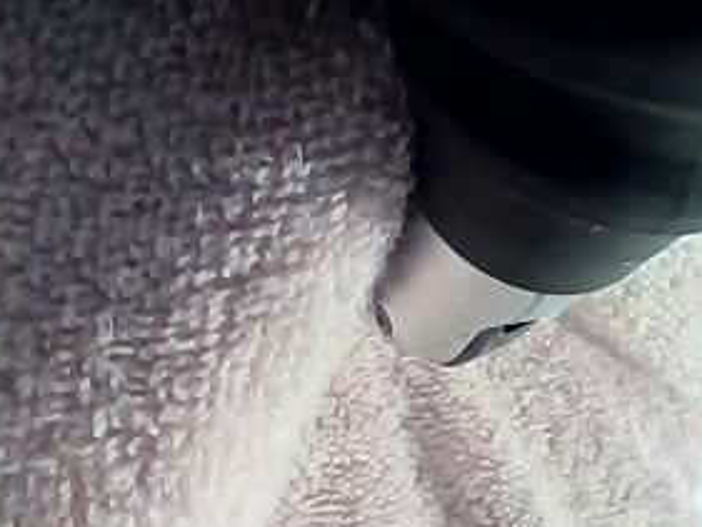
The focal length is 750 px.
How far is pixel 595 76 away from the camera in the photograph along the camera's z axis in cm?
6.7

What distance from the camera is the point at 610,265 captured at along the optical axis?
75 mm

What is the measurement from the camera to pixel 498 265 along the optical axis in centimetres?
7.4

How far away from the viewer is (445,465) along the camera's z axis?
119mm

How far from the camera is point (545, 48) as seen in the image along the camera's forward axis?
0.067m

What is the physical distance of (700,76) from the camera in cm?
6.4
